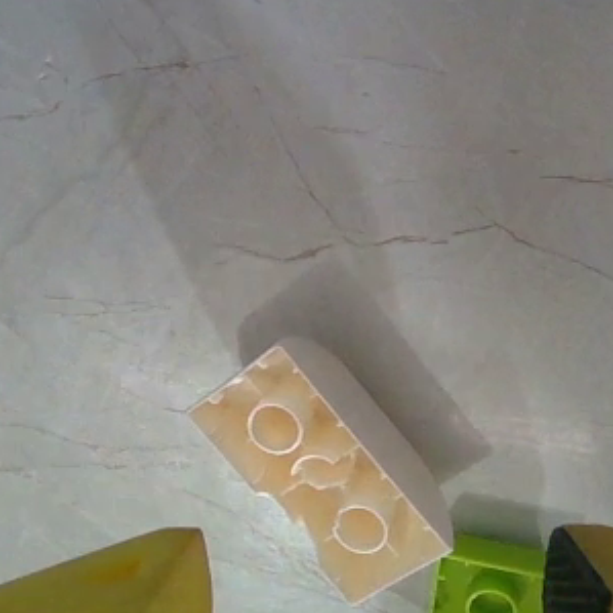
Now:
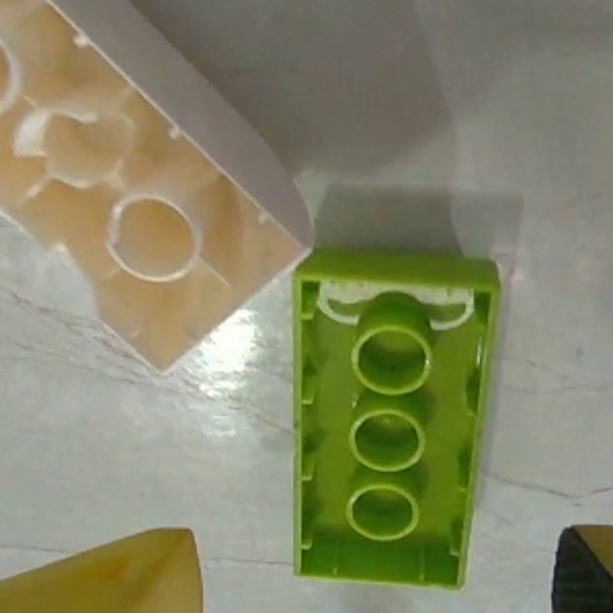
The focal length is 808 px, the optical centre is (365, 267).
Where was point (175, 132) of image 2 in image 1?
[383, 476]
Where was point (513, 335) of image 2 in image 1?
hidden
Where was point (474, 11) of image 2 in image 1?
[562, 409]
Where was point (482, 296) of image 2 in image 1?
hidden
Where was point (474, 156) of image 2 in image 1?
[555, 488]
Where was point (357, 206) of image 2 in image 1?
[478, 506]
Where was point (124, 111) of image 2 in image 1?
[355, 459]
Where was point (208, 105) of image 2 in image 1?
[398, 450]
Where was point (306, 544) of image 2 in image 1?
out of view
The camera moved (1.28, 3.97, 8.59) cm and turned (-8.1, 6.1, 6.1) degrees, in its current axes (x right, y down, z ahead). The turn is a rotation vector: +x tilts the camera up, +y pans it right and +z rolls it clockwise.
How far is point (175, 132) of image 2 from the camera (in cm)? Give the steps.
Same point in image 1: (383, 476)
Lens distortion: small
Corrected for the turn = (383, 476) rotated by (8.1, -6.1, -6.1) degrees = (313, 360)
Shift in y = 360 - 132 = 228 px
Pixels from centre = 360 - 267 = 93 px
Depth = (focal length · move down - pixels from centre · move ahead) / shift = (808 · 3.97 - 93 · 8.59) / 228 = (3207.76 - 798.87) / 228 = 2408.89 / 228 = 10.6 cm
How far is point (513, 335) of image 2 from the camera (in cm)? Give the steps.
Same point in image 1: hidden, so can't triangulate
Estimated depth ≈ 14.1 cm
